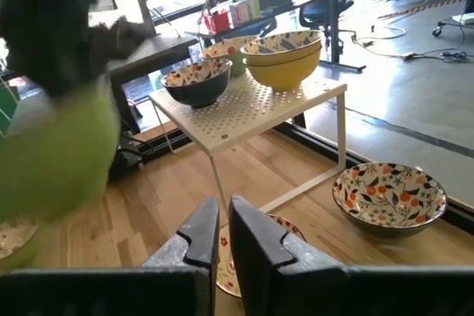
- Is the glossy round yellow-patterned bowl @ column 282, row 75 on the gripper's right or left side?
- right
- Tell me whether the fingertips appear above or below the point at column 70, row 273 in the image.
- above
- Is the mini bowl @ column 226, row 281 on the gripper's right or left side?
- right
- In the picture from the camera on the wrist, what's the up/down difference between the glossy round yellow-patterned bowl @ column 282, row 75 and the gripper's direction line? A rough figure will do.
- up 0.02 m
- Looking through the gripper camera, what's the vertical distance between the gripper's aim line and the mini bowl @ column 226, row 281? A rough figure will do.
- down 0.22 m
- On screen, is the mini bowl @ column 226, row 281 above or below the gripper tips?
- below
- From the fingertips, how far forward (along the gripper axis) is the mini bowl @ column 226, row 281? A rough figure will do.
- 0.19 m
